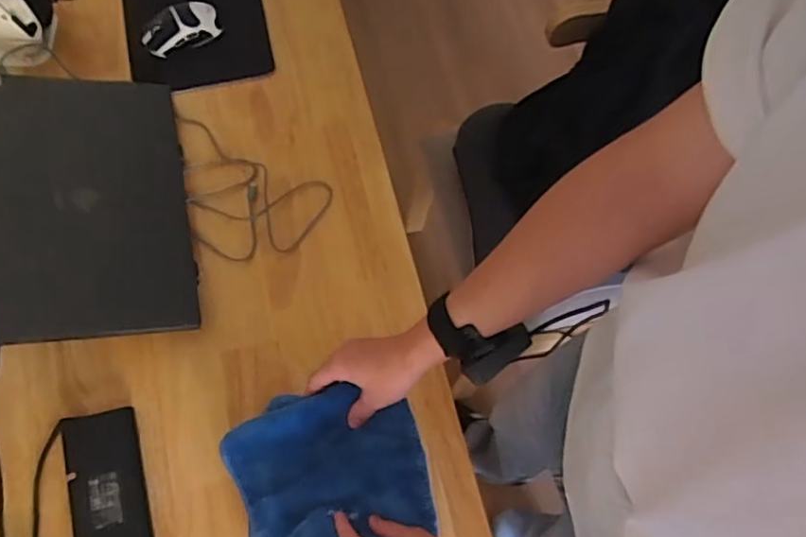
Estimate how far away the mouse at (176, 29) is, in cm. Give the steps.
Edge pixels: (140, 41), (217, 17)
Actual size ≈ 12.1 cm
Apparent size = sqrt((217 - 140)^2 + (41 - 17)^2) = 81 px
Focal length ≈ 600 px
Depth = focal length * actual size / apparent size = 600 * 12.1 / 81 = 89.6 cm
